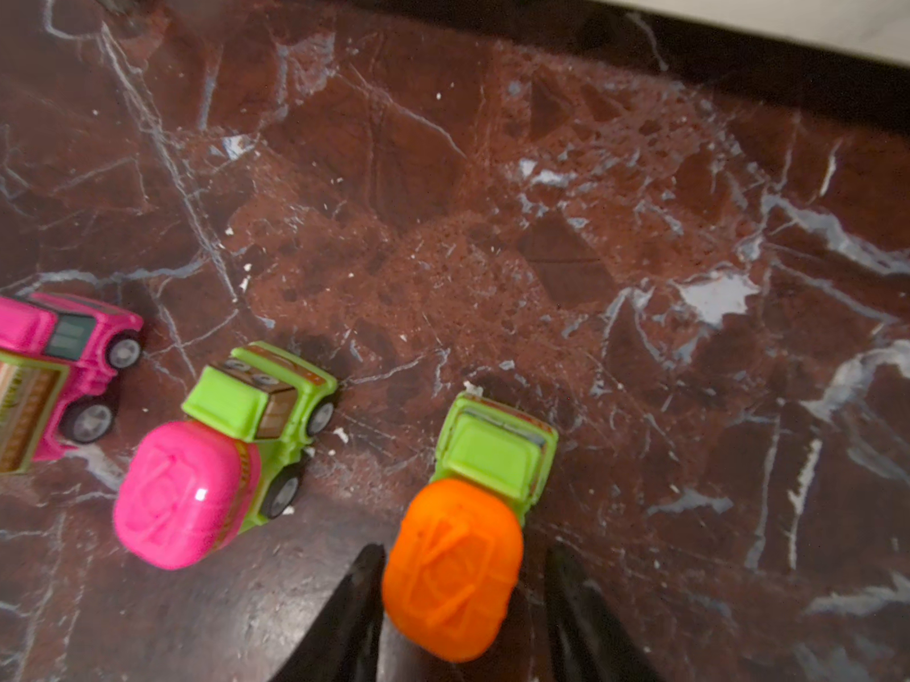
The physical width of the pink-and-green toy car at (214, 474) comes out to 37 mm.
Of the pink-and-green toy car at (214, 474) and the pink car at (62, 328), the lower depth value goes to the pink-and-green toy car.
The orange-and-green toy car at (453, 566) sits 75 mm from the camera.
